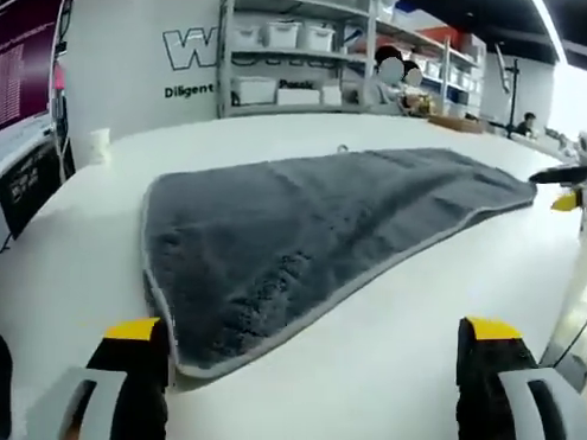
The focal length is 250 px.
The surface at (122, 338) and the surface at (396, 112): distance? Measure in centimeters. 193.7 centimeters
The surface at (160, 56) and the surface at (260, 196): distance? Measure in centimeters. 265.1 centimeters
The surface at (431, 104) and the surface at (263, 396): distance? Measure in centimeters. 196.0 centimeters
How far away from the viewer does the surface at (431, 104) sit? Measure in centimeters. 150.2 centimeters
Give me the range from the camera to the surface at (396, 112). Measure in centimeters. 161.6 centimeters
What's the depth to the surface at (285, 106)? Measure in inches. 90.7 inches
